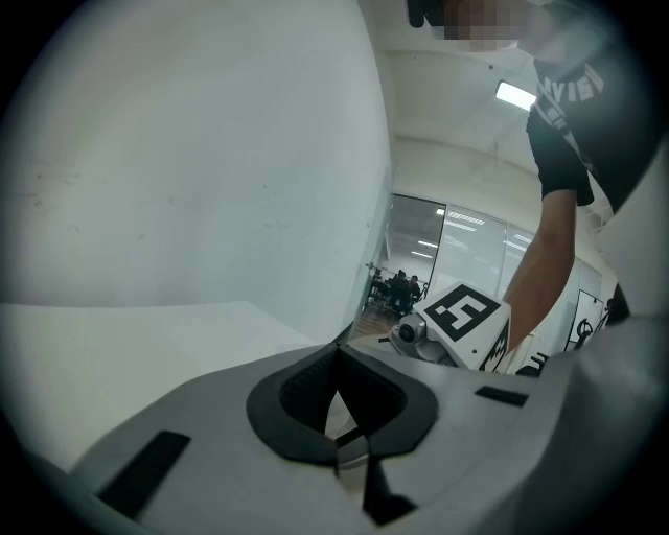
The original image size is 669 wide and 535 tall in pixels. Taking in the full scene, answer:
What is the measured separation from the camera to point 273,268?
53.9 centimetres

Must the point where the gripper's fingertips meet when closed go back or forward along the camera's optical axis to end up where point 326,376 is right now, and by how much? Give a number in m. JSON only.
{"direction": "back", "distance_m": 0.021}

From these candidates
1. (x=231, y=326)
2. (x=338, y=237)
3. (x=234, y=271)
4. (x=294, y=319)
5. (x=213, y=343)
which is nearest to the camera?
(x=213, y=343)

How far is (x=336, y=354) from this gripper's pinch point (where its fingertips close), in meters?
0.015

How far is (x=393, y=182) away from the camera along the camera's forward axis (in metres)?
2.348

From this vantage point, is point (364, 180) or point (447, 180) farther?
point (447, 180)

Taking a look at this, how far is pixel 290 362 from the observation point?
0.077 metres

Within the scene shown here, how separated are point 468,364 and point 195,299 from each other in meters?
0.479

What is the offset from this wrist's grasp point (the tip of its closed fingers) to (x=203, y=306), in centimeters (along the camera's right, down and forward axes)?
(-27.4, 2.8, 14.8)

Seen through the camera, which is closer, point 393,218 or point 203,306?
point 203,306

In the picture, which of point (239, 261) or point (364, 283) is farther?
point (364, 283)

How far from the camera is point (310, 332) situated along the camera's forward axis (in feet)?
3.302

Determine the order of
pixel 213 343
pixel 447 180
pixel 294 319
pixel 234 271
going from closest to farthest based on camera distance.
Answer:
pixel 213 343 < pixel 234 271 < pixel 294 319 < pixel 447 180

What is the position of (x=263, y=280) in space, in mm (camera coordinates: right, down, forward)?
(-245, 48, 511)

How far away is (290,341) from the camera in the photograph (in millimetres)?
272

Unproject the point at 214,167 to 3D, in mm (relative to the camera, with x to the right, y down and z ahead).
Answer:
(-266, -218, 263)

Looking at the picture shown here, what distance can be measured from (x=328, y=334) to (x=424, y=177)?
2.716 m

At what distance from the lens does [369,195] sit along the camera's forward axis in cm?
140.6

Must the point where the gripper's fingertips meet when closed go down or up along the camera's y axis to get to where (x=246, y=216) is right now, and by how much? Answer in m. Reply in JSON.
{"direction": "up", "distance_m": 0.188}

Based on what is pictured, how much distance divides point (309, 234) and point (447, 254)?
2395 millimetres

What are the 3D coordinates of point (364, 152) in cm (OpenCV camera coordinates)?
(20.8, -83.7, 99.7)

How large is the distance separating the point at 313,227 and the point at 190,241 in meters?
0.501

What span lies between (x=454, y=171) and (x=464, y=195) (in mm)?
441

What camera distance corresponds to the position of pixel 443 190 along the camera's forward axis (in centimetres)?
210.2

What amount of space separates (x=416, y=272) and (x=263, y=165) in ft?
9.650

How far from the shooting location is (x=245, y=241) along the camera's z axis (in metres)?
0.403

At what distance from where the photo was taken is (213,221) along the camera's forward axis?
306 mm
